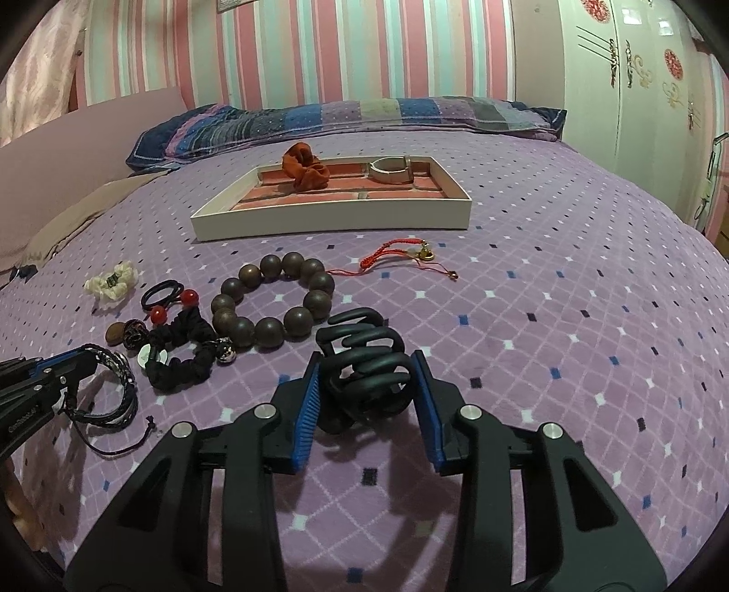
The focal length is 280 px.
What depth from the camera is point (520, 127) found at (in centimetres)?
96.5

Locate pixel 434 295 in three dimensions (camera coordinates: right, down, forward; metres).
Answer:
(0.051, 0.004, 0.199)

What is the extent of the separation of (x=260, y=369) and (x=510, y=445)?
138 millimetres

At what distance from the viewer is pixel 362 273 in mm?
227

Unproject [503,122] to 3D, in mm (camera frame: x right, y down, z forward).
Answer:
(617, -743, 976)

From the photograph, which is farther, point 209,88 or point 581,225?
point 209,88

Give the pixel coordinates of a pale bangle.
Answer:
[392,171]

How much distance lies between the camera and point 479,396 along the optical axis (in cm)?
13.1

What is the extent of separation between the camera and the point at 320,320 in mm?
187

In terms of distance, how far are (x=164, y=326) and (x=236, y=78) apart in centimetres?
196.3

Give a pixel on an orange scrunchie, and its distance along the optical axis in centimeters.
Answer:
(305, 171), 40.0 centimeters

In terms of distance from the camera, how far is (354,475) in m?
0.106

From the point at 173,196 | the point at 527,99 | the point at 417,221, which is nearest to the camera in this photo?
the point at 417,221

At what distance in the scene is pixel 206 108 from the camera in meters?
1.305

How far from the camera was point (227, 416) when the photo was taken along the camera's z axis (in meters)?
0.129

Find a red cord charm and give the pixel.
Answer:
(369, 262)

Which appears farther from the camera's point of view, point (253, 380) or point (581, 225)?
point (581, 225)

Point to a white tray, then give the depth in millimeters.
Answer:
[318,219], 288 millimeters

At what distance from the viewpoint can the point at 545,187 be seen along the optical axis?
1.348 feet

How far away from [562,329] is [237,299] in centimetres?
24.1

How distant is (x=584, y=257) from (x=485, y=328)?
0.569ft
